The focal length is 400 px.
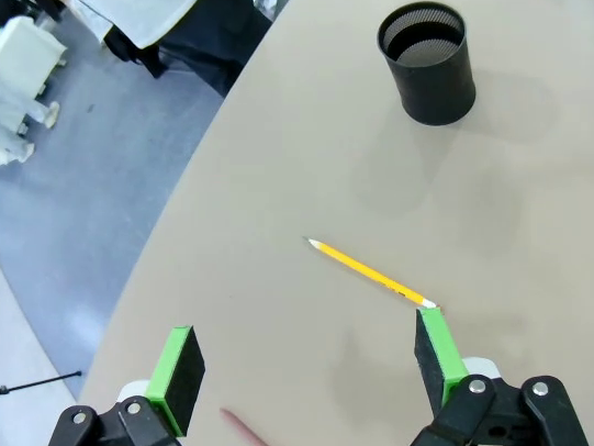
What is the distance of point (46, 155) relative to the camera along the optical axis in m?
2.808

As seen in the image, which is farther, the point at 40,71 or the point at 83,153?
the point at 40,71

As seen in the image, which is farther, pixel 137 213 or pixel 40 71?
pixel 40 71

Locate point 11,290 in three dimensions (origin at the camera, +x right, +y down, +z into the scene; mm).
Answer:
(-2237, 531, 2535)

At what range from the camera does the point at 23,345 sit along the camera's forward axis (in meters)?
2.254

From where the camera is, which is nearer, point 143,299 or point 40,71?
point 143,299

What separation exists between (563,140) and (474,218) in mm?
124

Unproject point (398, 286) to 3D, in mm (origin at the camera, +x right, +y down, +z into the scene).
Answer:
(93, 59, 358)

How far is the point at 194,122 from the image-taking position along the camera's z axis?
2012 mm

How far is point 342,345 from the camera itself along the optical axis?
14.58 inches

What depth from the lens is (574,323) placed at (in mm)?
279

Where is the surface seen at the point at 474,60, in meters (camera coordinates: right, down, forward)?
(0.199, -0.181, 0.391)

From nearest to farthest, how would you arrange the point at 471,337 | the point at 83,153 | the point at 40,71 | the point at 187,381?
the point at 187,381, the point at 471,337, the point at 83,153, the point at 40,71

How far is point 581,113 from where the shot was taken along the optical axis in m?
0.321

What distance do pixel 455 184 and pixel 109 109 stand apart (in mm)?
2704

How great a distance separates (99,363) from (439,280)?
1.572 feet

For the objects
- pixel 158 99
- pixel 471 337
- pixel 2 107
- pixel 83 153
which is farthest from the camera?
pixel 2 107

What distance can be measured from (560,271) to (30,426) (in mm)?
2979

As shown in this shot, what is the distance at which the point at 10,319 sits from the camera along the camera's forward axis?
2431 mm

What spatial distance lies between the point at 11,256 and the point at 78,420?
346.4cm

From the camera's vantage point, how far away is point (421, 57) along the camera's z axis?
1.215 feet

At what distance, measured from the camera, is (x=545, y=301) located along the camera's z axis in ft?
0.975

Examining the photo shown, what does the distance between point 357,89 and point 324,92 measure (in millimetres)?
43
